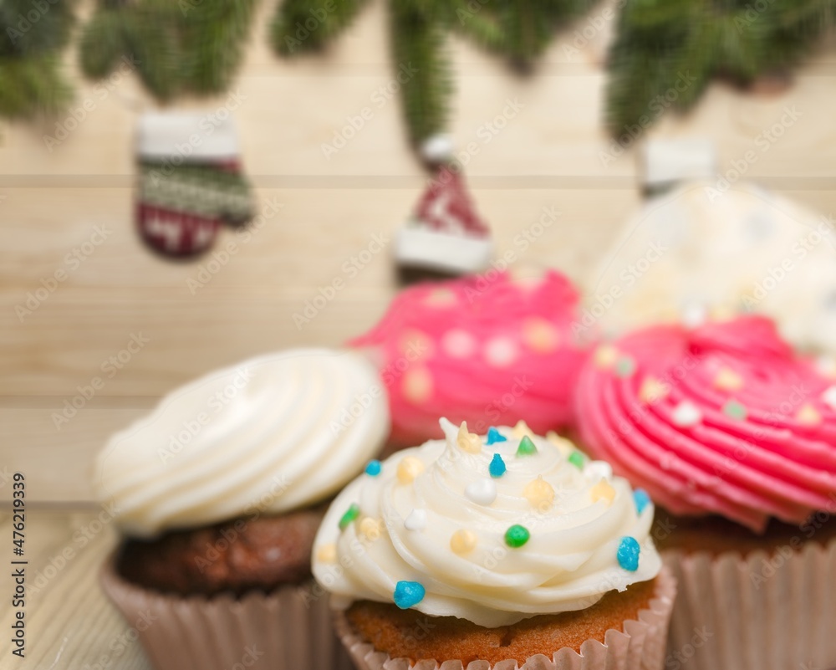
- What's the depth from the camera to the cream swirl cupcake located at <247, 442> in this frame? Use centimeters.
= 28.5
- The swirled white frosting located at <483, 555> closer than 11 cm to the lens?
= No.
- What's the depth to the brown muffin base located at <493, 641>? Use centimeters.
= 25.2
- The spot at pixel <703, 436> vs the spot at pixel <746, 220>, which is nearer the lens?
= spot at pixel <703, 436>
